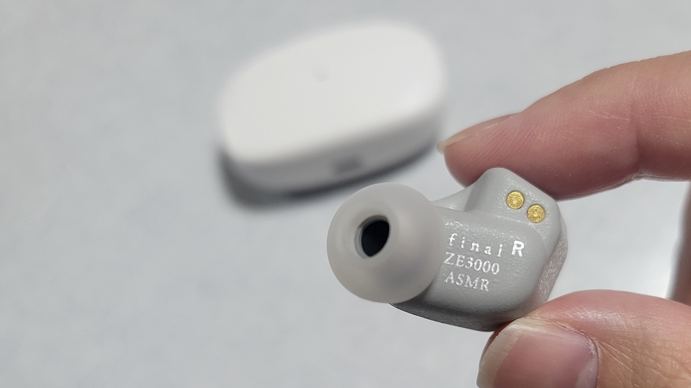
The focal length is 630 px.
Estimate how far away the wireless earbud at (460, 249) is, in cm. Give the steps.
Edge pixels: (326, 249), (566, 249)
Physical size ≈ 2.8 cm
Size in the image = 566 - 326 = 240 px
Depth = focal length * physical size / size in the image = 630 * 2.8 / 240 = 7.3 cm
